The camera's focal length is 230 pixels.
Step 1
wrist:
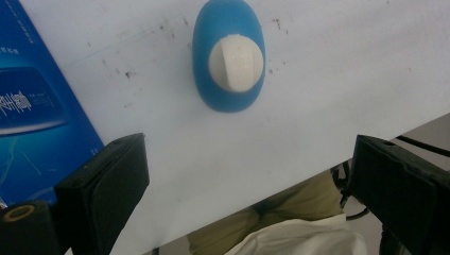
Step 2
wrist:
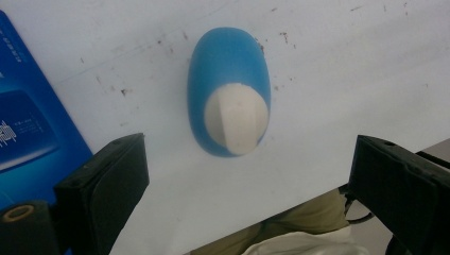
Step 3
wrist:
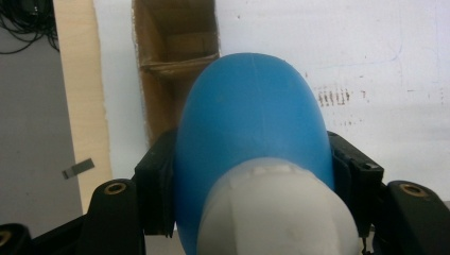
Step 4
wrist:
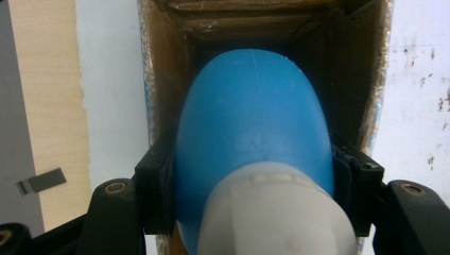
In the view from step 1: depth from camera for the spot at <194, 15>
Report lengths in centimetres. 29.9 cm.
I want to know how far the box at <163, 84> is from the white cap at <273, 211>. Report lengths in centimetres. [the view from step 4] 8.2 cm.
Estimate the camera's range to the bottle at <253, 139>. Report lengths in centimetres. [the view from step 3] 7.1 cm.
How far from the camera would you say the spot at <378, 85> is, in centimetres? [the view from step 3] 46.2 cm.
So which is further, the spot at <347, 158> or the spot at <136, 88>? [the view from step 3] The spot at <136, 88>.
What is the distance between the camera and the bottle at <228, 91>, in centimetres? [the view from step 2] 11.5 cm.
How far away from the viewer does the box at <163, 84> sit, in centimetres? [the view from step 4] 11.0 cm.
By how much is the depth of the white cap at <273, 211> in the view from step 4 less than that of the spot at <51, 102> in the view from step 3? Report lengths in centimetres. 101.7 cm.
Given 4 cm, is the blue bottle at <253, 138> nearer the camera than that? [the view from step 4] No.
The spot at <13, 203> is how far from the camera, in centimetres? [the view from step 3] 108.2 cm.
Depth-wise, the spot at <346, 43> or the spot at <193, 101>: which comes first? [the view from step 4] The spot at <193, 101>.
